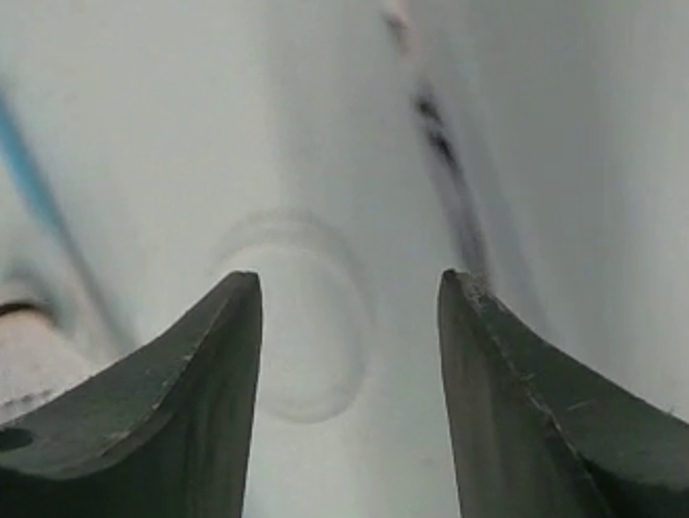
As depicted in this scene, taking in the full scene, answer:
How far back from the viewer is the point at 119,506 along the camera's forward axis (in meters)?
0.07

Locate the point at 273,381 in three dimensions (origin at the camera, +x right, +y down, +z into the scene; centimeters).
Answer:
(-2.4, 4.2, 28.4)

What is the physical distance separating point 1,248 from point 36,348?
0.06m

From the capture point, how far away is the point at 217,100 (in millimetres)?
278

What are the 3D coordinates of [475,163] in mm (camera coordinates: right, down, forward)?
(38, -28, 237)

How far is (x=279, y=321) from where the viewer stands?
0.28 meters

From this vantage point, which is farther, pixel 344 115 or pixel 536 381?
pixel 344 115

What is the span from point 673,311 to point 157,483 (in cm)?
17.7

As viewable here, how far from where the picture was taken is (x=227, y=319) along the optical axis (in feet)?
0.39

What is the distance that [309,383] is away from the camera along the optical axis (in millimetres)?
277

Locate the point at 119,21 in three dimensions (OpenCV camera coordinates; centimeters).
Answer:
(-8.2, -8.7, 29.3)

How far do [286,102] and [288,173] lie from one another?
2.3cm

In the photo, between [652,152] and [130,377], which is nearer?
[130,377]

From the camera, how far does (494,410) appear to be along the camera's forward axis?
0.10 m

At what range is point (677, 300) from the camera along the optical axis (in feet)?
0.71

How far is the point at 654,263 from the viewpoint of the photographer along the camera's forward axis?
219 mm

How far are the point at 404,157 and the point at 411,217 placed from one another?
19 mm

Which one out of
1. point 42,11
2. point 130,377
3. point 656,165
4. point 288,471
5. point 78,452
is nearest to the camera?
point 78,452

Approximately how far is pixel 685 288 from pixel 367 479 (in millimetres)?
119

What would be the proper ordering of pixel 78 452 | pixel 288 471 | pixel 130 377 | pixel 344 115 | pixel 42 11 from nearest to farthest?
1. pixel 78 452
2. pixel 130 377
3. pixel 344 115
4. pixel 288 471
5. pixel 42 11

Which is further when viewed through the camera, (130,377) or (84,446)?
(130,377)

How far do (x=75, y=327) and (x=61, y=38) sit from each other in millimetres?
111

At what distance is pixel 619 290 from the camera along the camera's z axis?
0.735ft
